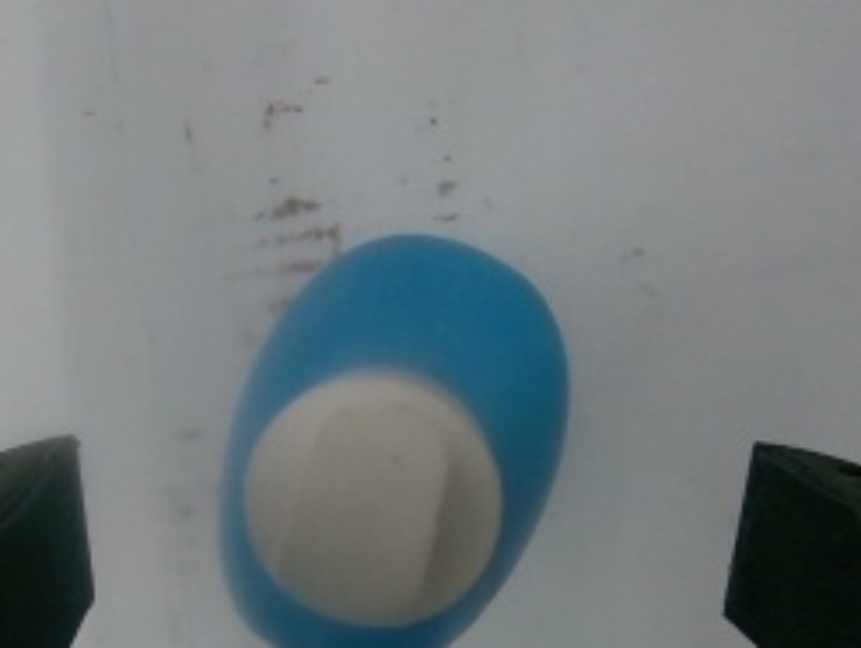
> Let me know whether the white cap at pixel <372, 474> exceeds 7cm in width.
No
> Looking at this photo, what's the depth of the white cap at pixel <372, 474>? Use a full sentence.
The white cap at pixel <372, 474> appears at a camera distance of 8.4cm.
